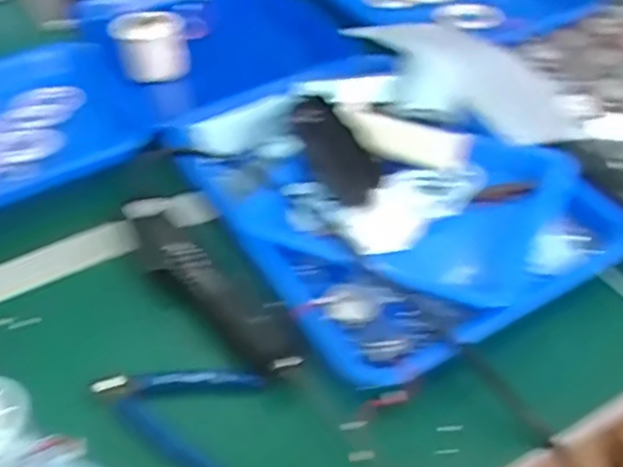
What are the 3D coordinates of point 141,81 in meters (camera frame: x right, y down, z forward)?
(-0.190, -0.170, 0.716)

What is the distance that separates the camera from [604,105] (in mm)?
604

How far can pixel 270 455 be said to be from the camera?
1.341ft

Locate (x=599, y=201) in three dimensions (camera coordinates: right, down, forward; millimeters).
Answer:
(222, -24, 510)

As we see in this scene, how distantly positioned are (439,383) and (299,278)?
13.4cm

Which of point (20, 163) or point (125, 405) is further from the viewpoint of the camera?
point (20, 163)

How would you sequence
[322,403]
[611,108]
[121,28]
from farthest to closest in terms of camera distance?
1. [121,28]
2. [611,108]
3. [322,403]

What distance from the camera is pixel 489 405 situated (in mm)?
413

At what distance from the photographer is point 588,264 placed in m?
0.489

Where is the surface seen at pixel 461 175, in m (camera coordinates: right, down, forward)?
(0.122, -0.047, 0.534)

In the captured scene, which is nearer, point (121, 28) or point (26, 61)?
point (121, 28)

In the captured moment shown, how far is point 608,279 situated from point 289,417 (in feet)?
0.855

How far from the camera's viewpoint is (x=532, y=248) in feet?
1.651

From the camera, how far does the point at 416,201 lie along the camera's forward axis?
0.525 metres

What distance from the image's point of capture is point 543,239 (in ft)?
1.657

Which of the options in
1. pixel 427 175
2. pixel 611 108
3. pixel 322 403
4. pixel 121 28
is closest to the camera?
pixel 322 403

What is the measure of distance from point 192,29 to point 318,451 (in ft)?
1.583

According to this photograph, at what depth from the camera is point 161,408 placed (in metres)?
0.427

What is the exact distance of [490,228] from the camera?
0.512m

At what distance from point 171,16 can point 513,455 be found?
1.794 ft

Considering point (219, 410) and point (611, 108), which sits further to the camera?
point (611, 108)

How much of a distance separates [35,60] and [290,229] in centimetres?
45.5

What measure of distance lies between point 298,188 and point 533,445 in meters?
0.262
